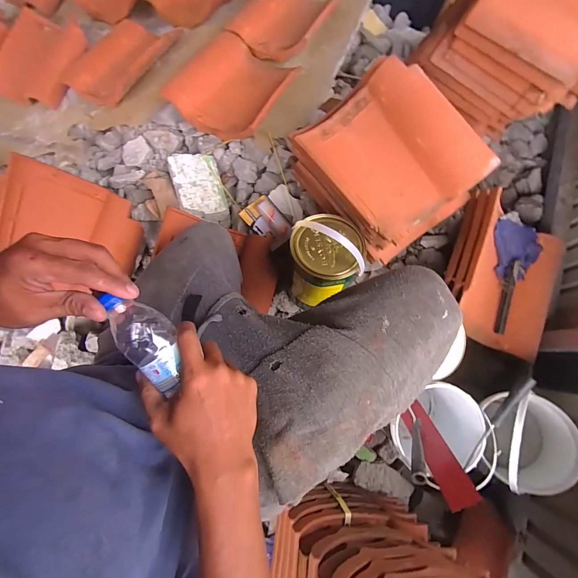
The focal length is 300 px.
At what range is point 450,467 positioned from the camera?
573mm

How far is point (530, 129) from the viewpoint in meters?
1.04

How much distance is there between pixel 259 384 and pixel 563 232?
96.0 cm

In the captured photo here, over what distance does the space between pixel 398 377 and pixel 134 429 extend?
0.955 ft

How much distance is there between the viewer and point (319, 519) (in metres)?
0.55

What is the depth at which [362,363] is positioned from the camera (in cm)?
34.5

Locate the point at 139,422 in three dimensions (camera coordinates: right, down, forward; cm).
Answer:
(-15.9, 14.2, 32.4)

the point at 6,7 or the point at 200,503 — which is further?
the point at 6,7

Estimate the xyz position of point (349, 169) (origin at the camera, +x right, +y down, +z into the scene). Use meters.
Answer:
(0.143, -0.280, 0.713)

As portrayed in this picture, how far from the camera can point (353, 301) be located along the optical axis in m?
0.39

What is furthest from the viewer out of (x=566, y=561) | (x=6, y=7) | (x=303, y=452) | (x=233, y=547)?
(x=6, y=7)

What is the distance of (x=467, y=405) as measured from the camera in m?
0.69

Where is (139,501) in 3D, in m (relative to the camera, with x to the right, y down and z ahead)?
(-0.121, 0.173, 0.247)

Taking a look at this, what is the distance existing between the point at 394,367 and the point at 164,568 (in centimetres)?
29.2

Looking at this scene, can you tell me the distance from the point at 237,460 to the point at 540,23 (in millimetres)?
1156

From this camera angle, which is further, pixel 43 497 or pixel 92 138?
pixel 92 138

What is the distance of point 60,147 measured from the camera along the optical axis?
37.39 inches

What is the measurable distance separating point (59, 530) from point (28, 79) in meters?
1.48

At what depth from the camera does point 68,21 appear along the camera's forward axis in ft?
3.52

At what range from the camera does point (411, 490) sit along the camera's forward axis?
70.7 cm

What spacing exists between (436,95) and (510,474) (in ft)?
2.44

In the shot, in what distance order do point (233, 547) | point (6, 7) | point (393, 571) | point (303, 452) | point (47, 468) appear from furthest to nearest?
point (6, 7), point (393, 571), point (303, 452), point (233, 547), point (47, 468)

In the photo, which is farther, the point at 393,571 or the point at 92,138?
the point at 92,138
